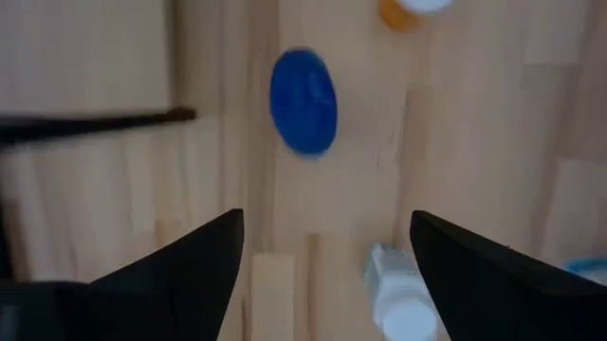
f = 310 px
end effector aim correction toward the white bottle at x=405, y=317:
Right: 6.0 centimetres, then down: 11.3 centimetres
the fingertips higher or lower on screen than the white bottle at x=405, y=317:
Higher
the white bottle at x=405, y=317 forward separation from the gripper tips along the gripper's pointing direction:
7.1 centimetres
